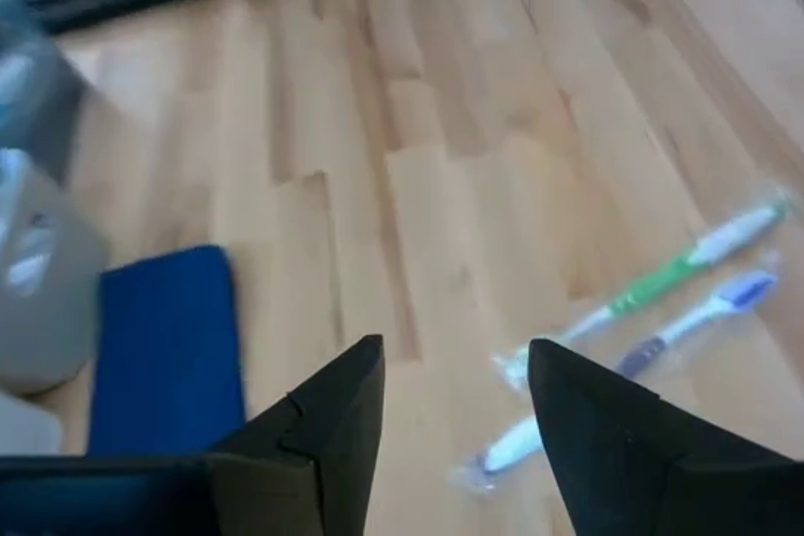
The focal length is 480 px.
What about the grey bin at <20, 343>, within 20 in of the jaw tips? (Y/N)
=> Y
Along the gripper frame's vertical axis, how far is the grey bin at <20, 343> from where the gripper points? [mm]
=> 72 down
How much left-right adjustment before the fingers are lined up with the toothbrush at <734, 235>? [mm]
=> 168 to the right
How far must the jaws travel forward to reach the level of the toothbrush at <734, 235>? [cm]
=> 16.2
